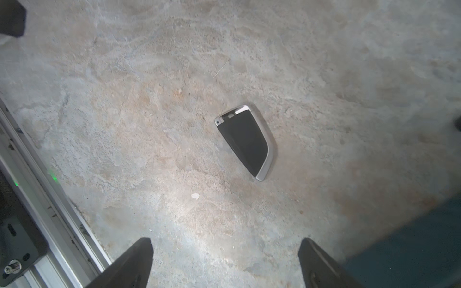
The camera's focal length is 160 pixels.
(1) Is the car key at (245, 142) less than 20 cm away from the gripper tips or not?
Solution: yes
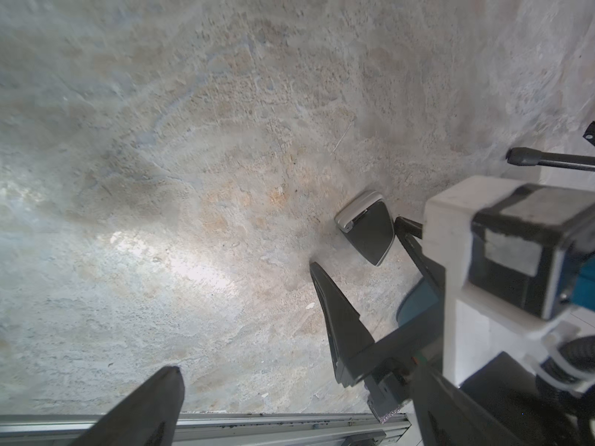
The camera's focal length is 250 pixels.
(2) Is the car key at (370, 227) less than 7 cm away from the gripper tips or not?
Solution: no
